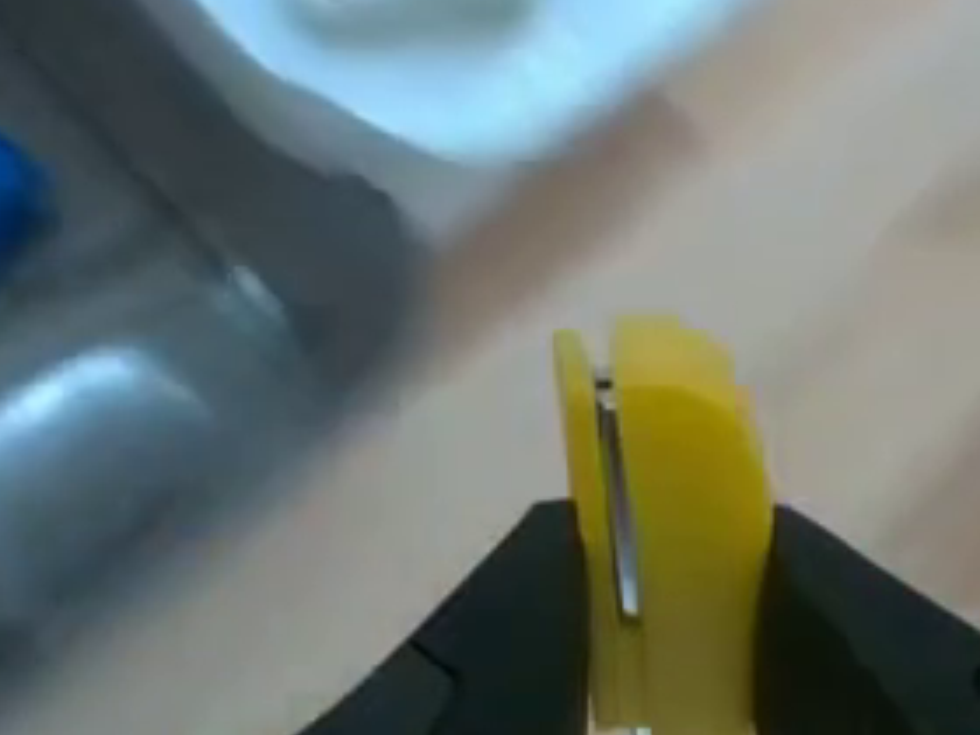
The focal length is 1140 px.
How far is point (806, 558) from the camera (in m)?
0.091
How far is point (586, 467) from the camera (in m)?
0.096
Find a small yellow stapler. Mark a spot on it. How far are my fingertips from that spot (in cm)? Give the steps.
Where the fingertips would meet: pixel (679, 552), depth ≈ 11.0 cm
Small yellow stapler: pixel (659, 537), depth ≈ 9.2 cm
Ahead = object depth - fingertip depth = 9.2 - 11.0 = -1.8 cm
Right of the fingertips ≈ -0.3 cm
Down from the fingertips ≈ -0.4 cm
Straight-line distance = √(ahead² + right² + down²) = √((-1.8)² + (-0.3)² + (-0.4)²) = 1.9 cm
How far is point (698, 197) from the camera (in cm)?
27.4
